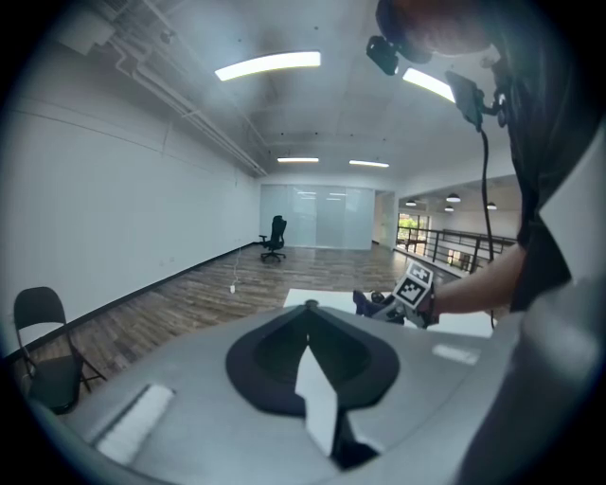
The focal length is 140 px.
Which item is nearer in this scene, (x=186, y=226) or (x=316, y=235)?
(x=186, y=226)

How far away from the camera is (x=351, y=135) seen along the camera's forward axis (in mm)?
3367

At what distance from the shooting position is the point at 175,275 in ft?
6.26

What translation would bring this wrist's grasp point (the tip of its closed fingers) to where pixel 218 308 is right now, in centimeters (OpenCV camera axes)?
(-101.8, 80.8, 134.2)

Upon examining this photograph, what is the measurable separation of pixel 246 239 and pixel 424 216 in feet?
19.73

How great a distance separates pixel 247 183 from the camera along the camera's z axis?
4124 mm

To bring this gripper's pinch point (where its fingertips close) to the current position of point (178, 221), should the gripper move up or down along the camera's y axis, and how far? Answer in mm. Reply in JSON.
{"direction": "up", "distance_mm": 306}

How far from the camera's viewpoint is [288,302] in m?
0.56

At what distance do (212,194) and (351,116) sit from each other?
3588 mm

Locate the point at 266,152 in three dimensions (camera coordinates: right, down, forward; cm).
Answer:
(-119.6, -272.2, 422.2)

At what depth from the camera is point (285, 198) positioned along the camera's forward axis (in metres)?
4.68

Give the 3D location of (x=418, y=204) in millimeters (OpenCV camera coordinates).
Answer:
(4023, -1114, 4121)

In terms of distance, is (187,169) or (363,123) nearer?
(187,169)

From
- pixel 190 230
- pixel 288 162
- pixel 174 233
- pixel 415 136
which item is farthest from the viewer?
pixel 288 162

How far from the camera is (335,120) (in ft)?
9.32

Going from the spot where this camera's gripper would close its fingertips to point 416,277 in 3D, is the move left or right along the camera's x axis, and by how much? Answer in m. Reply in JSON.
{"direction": "right", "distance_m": 0.250}

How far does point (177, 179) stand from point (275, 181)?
3171mm

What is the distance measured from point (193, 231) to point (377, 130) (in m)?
4.80

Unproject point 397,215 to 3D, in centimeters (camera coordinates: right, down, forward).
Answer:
(335.2, -73.7, 454.7)

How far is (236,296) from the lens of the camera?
5.772 ft

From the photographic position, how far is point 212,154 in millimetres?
2545

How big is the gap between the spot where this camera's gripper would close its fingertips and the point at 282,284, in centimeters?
221.6

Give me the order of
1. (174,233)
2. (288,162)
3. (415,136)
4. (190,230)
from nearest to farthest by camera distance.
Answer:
(174,233)
(190,230)
(415,136)
(288,162)

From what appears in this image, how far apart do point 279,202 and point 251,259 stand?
2.27 meters

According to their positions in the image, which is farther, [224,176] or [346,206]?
[346,206]

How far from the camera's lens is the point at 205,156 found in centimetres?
237.1

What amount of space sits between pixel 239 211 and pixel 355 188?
370.8cm
